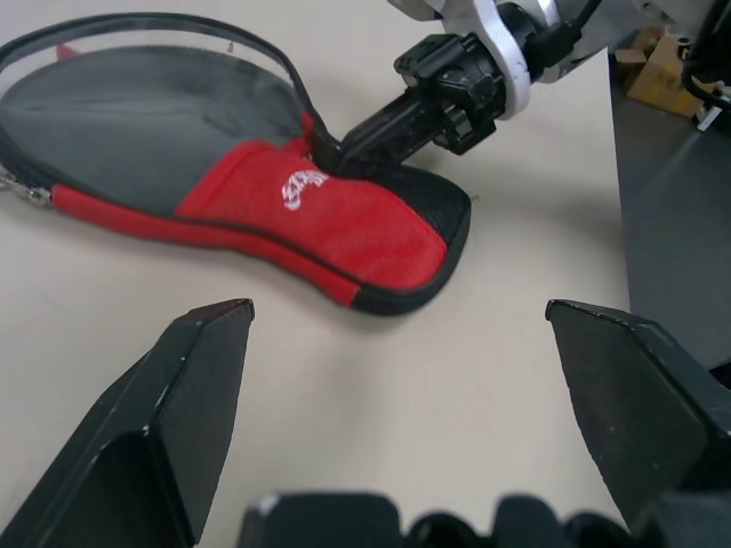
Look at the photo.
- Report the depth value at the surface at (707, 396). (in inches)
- The depth is 2.4 inches.
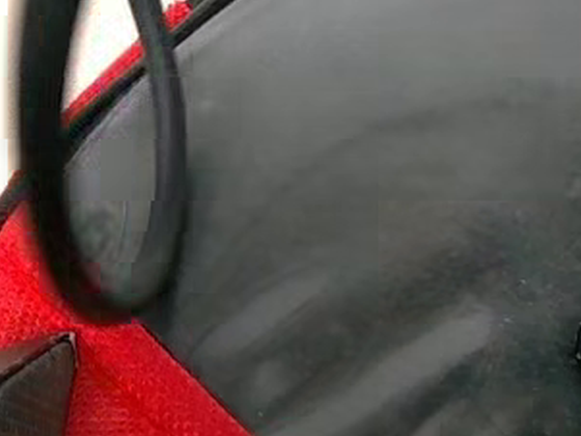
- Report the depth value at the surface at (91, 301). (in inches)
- The depth is 4.2 inches.
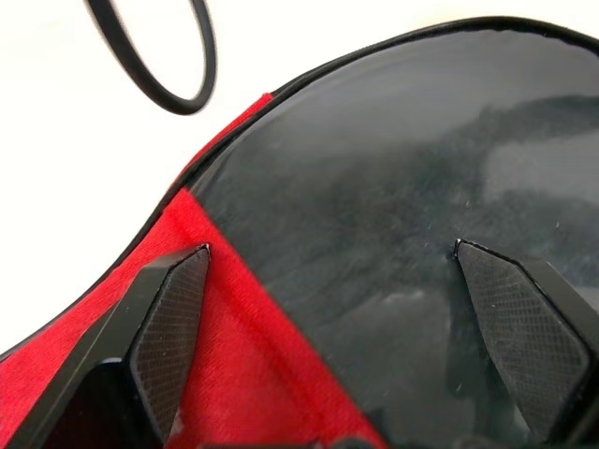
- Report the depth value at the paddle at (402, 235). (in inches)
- The depth is 4.3 inches.
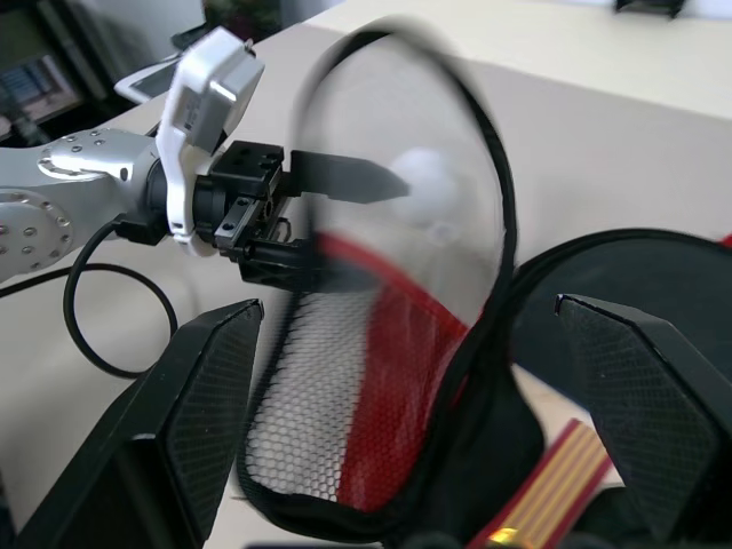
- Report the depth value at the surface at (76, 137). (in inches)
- The depth is 10.5 inches.
